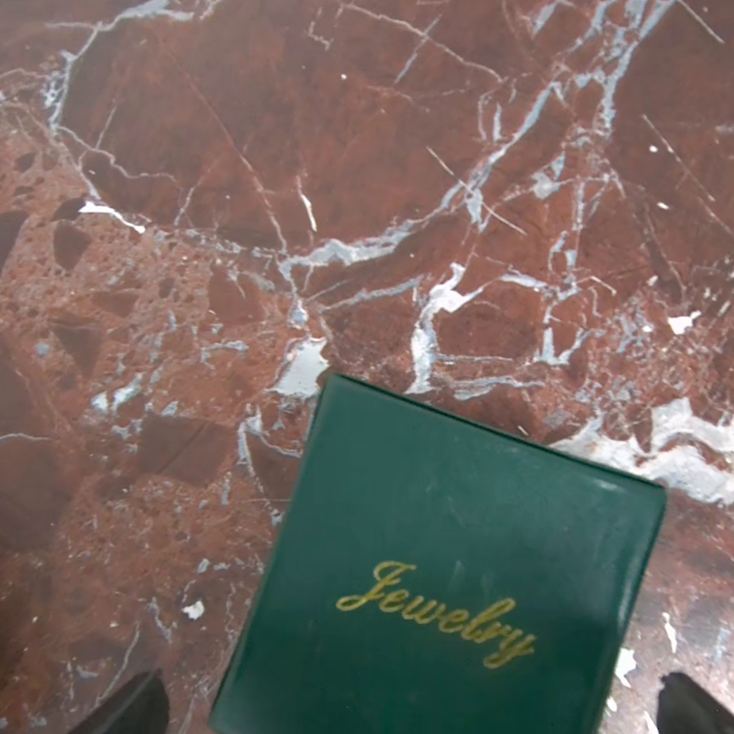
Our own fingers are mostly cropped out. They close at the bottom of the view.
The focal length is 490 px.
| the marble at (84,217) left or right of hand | Left |
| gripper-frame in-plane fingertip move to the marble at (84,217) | 4.7 inches to the left, 2.8 inches up |
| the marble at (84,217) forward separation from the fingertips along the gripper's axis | 5.0 inches |
